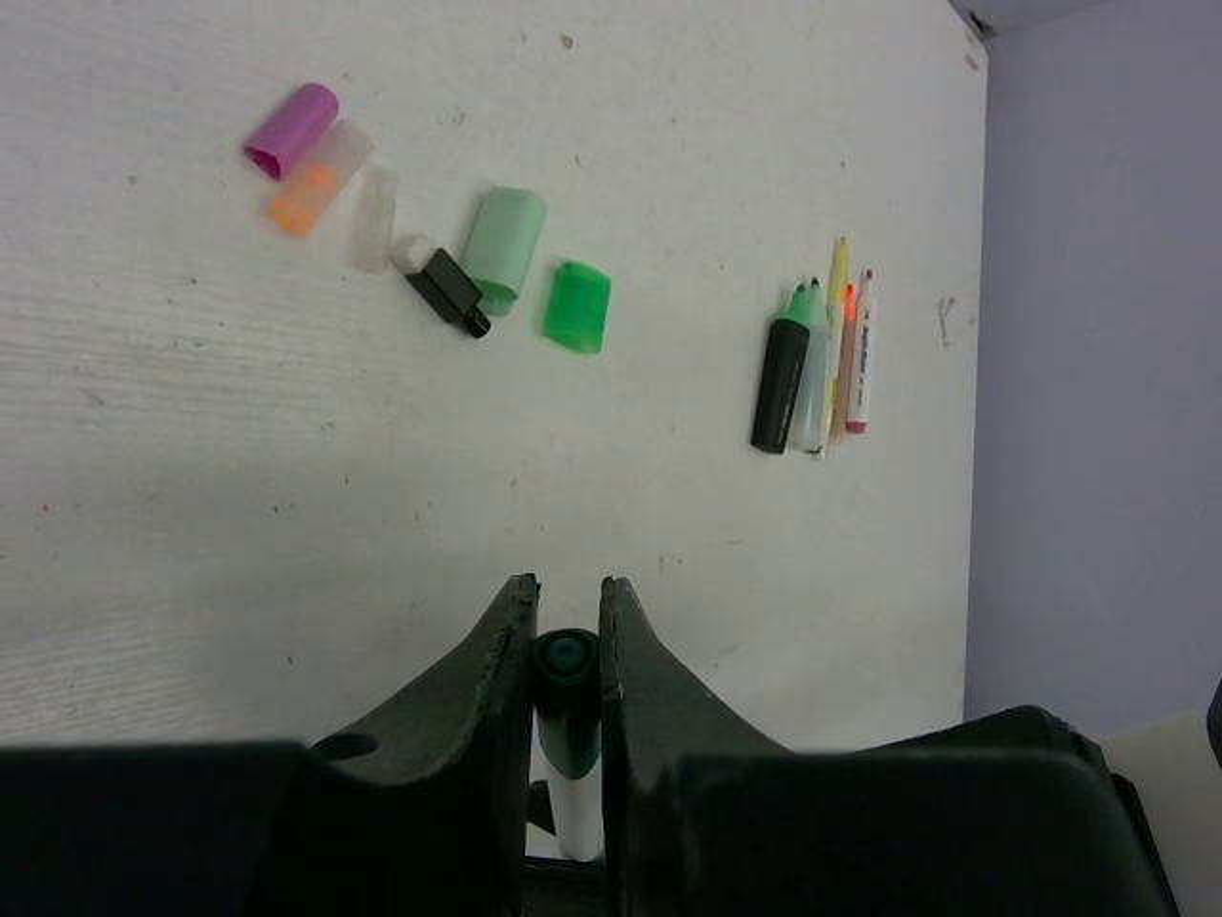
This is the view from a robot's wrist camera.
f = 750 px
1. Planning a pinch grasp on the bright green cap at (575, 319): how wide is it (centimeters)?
2.2cm
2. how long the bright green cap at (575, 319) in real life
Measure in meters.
0.034m
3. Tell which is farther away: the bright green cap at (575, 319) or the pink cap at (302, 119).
The bright green cap
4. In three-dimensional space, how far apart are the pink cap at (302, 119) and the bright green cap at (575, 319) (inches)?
4.7in
